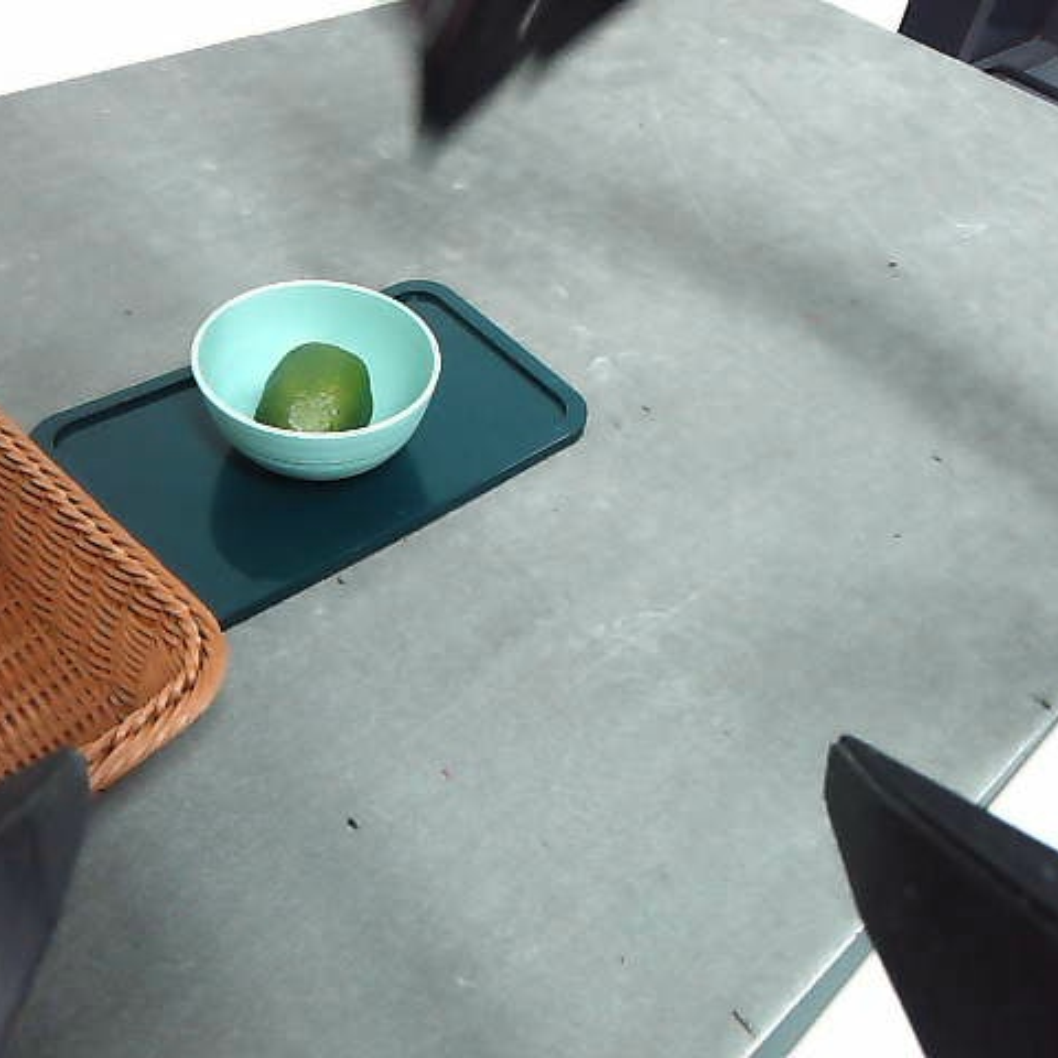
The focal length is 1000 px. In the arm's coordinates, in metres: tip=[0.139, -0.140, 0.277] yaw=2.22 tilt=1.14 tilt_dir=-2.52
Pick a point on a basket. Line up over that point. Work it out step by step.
Basket: at (29, 640)
Going straight down, the gripper lands: below the image
Gap right in the image ≈ -0.171 m
Gap up in the image ≈ 0.203 m
Image right, in the arm's axes = (cos(yaw), sin(yaw)) = (cos(2.22), sin(2.22)) = (-0.605, 0.797)
Image up, in the arm's axes = (-sin(yaw), cos(yaw)) = (-0.797, -0.605)
Move = gap right · image right + gap up · image up = -0.171 · (-0.605, 0.797) + 0.203 · (-0.797, -0.605) = (-0.058, -0.259) m
Goal = tip + move = (0.139, -0.140) + (-0.058, -0.259) = (0.081, -0.399) m
Distance to move = √((-0.058)² + (-0.259)²) = 0.265 m
Lined up to begin with (within 0.02 m)? 0.265 ≥ 0.02, so no
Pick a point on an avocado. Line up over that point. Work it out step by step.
Avocado: at (316, 386)
Going straight down, the gripper lands: below the image
Gap right in the image ≈ -0.062 m
Gap up in the image ≈ 0.340 m
Image right, in the arm's axes = (cos(yaw), sin(yaw)) = (cos(2.22), sin(2.22)) = (-0.605, 0.797)
Image up, in the arm's axes = (-sin(yaw), cos(yaw)) = (-0.797, -0.605)
Move = gap right · image right + gap up · image up = -0.062 · (-0.605, 0.797) + 0.340 · (-0.797, -0.605) = (-0.233, -0.255) m
Goal = tip + move = (0.139, -0.140) + (-0.233, -0.255) = (-0.094, -0.395) m
Distance to move = √((-0.233)² + (-0.255)²) = 0.345 m
Lined up to begin with (within 0.02 m)? 0.345 ≥ 0.02, so no
